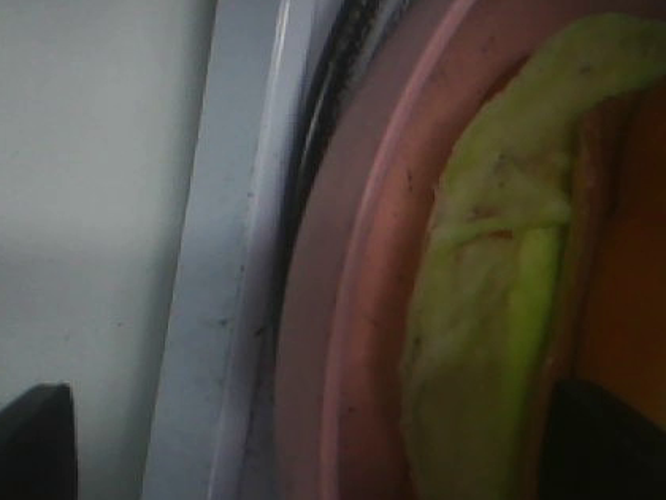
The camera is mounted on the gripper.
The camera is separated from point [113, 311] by eight inches.
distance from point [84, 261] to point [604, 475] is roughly five inches
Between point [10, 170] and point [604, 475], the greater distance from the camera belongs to point [10, 170].
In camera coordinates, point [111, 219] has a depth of eight inches.
